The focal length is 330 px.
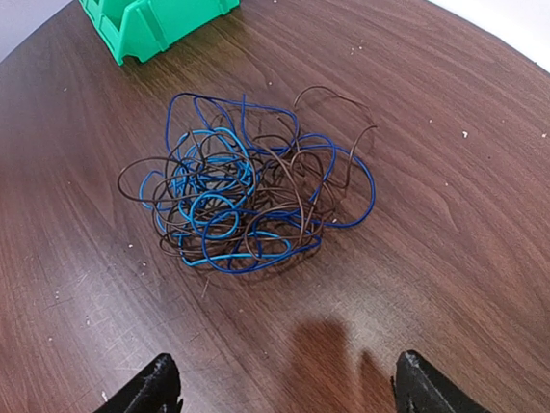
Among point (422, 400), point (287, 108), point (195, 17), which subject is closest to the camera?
point (422, 400)

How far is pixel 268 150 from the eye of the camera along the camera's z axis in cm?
25.3

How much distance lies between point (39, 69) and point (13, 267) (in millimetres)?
350

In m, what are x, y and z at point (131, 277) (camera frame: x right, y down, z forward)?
(-0.113, 0.056, 0.237)

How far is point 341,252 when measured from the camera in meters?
0.218

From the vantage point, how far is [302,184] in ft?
0.800

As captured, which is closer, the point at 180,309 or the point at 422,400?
the point at 422,400

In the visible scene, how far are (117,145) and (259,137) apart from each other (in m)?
0.149

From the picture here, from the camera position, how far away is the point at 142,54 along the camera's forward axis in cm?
33.5

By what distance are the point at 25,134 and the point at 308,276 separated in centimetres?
41.1

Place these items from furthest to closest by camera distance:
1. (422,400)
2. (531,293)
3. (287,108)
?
1. (287,108)
2. (531,293)
3. (422,400)

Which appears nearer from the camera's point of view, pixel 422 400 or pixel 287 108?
pixel 422 400

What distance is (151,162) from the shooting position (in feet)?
0.917

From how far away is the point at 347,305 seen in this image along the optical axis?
7.99 inches

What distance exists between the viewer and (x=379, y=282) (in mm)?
205

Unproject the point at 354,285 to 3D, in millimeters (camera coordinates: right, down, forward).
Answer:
(53, 52, 207)

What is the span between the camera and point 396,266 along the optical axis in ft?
0.679

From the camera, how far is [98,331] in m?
0.222

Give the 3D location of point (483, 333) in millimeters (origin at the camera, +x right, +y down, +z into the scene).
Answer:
(138, 85, 176)

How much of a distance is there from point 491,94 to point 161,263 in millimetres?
328

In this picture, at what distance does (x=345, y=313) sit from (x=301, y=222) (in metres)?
0.070

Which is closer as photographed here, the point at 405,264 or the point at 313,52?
the point at 405,264

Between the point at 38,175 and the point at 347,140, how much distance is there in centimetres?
33.6
